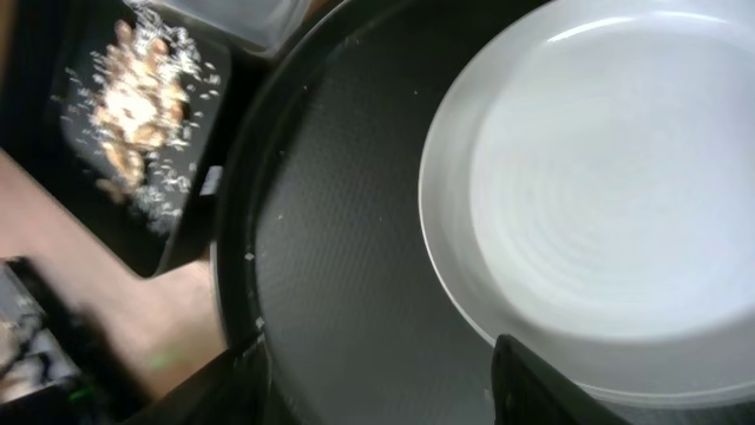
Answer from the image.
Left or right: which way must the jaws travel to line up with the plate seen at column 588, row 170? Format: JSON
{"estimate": "right"}
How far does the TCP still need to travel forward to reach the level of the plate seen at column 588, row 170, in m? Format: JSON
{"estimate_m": 0.111}
